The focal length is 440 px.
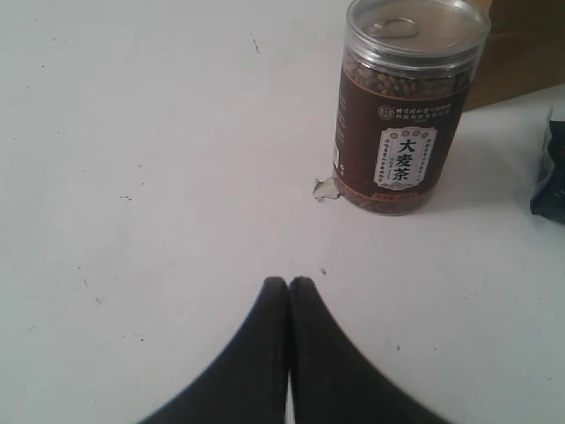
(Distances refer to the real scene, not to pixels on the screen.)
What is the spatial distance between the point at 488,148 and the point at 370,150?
0.457 feet

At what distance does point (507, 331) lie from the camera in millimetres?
244

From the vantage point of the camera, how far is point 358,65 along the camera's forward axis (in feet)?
0.753

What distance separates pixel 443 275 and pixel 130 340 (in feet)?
0.601

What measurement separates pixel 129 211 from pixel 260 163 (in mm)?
102

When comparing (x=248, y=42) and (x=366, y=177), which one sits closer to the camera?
(x=366, y=177)

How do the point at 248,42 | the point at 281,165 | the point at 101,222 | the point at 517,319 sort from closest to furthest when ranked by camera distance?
the point at 517,319, the point at 101,222, the point at 281,165, the point at 248,42

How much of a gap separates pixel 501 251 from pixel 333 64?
0.797 feet

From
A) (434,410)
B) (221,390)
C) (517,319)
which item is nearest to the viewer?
(221,390)

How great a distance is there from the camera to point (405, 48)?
0.213 m

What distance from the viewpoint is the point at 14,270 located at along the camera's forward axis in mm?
273

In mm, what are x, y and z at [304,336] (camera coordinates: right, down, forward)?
(4, 24, 87)

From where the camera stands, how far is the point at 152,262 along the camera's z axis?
0.905ft

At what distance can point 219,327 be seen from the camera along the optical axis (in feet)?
0.808

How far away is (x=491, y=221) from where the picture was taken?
296mm

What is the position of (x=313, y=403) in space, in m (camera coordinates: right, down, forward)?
(0.004, 0.028, 0.066)

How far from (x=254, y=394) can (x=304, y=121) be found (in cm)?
32.2

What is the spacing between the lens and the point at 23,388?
226mm

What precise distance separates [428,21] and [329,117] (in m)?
0.149

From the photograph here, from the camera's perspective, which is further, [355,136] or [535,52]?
[535,52]

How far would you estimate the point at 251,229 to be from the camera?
0.293m

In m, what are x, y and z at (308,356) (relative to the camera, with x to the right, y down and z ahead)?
(0.005, 0.026, 0.080)

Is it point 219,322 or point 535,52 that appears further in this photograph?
point 535,52
